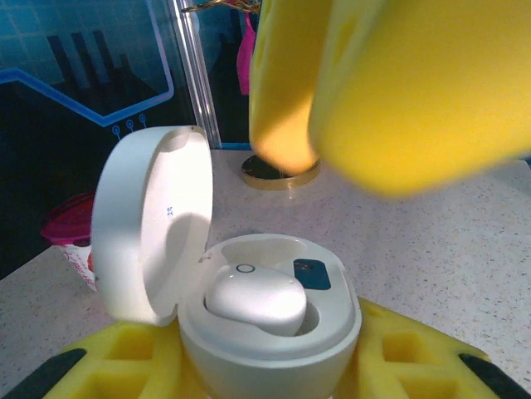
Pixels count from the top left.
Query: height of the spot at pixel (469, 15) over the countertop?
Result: ~0.272 metres.
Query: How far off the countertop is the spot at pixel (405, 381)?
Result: ~0.217 metres.
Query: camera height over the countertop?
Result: ~0.274 metres.
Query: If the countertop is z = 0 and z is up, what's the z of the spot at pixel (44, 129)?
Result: ~0.170 metres.
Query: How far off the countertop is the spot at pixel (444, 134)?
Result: ~0.261 metres.
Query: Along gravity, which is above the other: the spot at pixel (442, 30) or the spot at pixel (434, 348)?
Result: The spot at pixel (442, 30).
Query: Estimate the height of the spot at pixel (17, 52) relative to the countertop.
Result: ~0.279 metres.
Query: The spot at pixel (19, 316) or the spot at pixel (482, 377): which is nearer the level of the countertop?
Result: The spot at pixel (19, 316).
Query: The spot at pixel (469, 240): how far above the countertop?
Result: ~0.000 metres.
